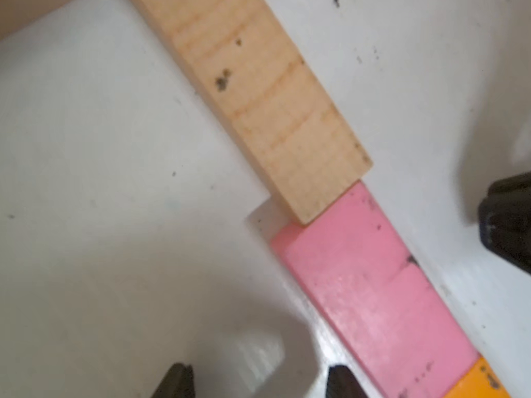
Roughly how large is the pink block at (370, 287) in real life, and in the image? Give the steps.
Actual size ~ 5.9 cm
Endpoints: (318, 217), (448, 390)
Size in the image = sqrt((448 - 318)**2 + (390 - 217)**2) = 216 px
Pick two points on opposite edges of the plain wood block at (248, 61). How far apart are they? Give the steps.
Actual size ~ 2.5 cm
Endpoints: (201, 93), (287, 36)
Size in the image = sqrt((287 - 201)**2 + (93 - 36)**2) = 103 px
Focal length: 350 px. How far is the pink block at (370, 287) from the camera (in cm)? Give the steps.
Depth = focal length * actual size / size in the image = 350 * 5.9 / 216 = 9.6 cm
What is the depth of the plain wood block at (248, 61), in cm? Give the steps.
Depth = focal length * actual size / size in the image = 350 * 2.5 / 103 = 8.5 cm
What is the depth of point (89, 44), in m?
0.085
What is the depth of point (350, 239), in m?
0.090
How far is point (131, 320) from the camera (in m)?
0.088
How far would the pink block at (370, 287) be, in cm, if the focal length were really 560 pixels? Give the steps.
Depth = focal length * actual size / size in the image = 560 * 5.9 / 216 = 15.3 cm
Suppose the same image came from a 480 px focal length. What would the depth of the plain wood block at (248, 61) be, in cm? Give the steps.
Depth = focal length * actual size / size in the image = 480 * 2.5 / 103 = 11.7 cm
